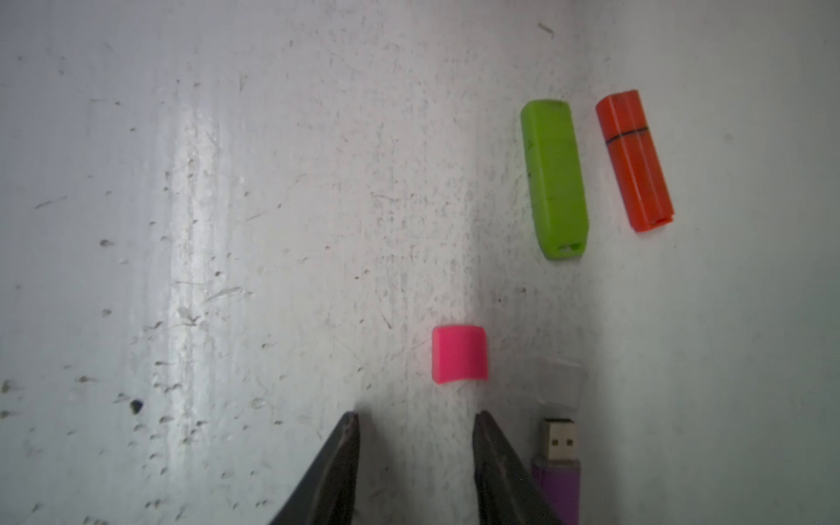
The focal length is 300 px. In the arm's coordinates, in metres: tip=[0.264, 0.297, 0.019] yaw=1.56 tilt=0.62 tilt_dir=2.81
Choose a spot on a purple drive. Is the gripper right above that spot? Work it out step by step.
Purple drive: at (556, 481)
Spot straight below the gripper: (413, 418)
Error right in the picture ~ 0.051 m
Error up in the picture ~ -0.021 m
Picture right, in the arm's axes = (cos(yaw), sin(yaw)) = (cos(1.56), sin(1.56)) = (0.011, 1.000)
Picture up, in the arm's axes = (-sin(yaw), cos(yaw)) = (-1.000, 0.011)
Move = error right * picture right + error up * picture up = 0.051 * (0.011, 1.000) + (-0.021) * (-1.000, 0.011) = (0.022, 0.051) m
Goal = tip + move = (0.264, 0.297) + (0.022, 0.051) = (0.286, 0.348) m
Length of the move = sqrt(0.022**2 + 0.051**2) = 0.056 m
Lined up (within 0.02 m)? 0.056 >= 0.02, so no
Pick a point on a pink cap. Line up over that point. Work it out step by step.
Pink cap: at (459, 353)
Spot straight below the gripper: (413, 418)
Error right in the picture ~ 0.014 m
Error up in the picture ~ 0.021 m
Picture right, in the arm's axes = (cos(yaw), sin(yaw)) = (cos(1.56), sin(1.56)) = (0.011, 1.000)
Picture up, in the arm's axes = (-sin(yaw), cos(yaw)) = (-1.000, 0.011)
Move = error right * picture right + error up * picture up = 0.014 * (0.011, 1.000) + 0.021 * (-1.000, 0.011) = (-0.021, 0.014) m
Goal = tip + move = (0.264, 0.297) + (-0.021, 0.014) = (0.243, 0.311) m
Length of the move = sqrt((-0.021)**2 + 0.014**2) = 0.025 m
Already lined up (within 0.02 m)? 0.025 >= 0.02, so no
